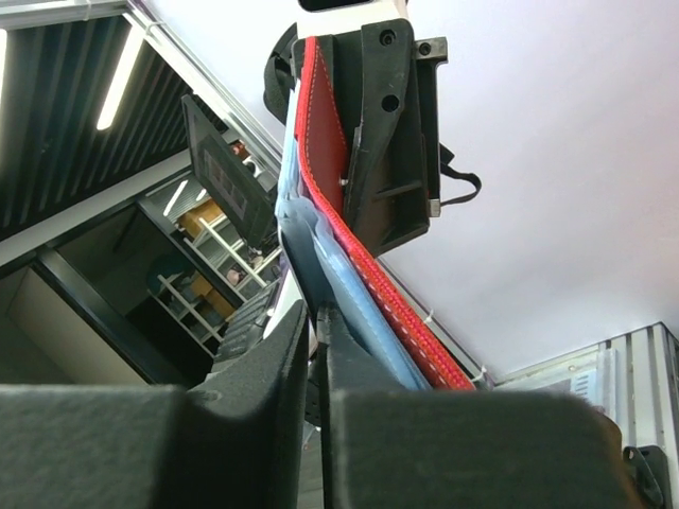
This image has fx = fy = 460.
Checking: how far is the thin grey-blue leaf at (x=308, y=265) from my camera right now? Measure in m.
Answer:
0.14 m
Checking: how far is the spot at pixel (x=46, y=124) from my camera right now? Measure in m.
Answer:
2.87 m
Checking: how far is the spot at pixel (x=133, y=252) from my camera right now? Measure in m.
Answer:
4.29 m
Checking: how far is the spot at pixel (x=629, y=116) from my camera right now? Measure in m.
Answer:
0.52 m
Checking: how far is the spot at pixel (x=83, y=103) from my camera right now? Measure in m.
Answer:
2.98 m
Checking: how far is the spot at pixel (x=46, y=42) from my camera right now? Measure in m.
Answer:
2.39 m
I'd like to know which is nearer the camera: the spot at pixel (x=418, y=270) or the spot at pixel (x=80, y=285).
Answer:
the spot at pixel (x=418, y=270)
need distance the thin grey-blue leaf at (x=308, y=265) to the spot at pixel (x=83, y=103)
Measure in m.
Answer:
3.46 m
